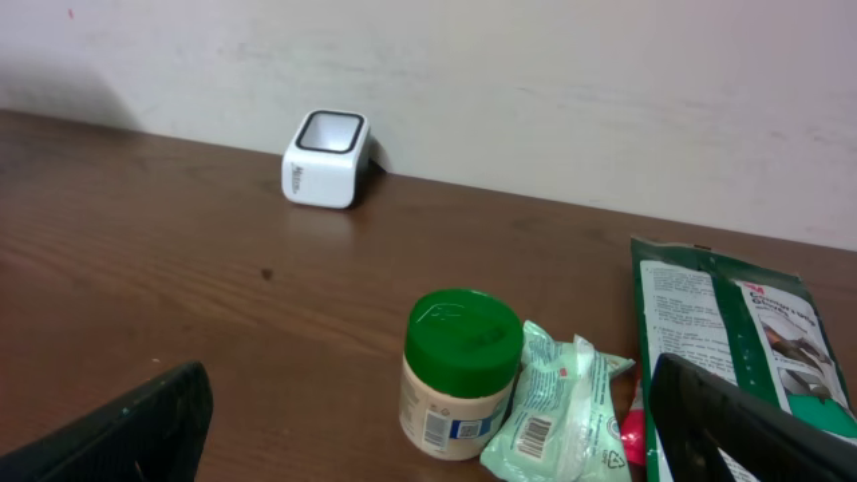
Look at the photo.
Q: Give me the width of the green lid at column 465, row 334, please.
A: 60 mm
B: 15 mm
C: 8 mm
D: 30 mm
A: A
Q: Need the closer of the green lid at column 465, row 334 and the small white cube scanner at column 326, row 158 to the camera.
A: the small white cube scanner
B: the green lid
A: B
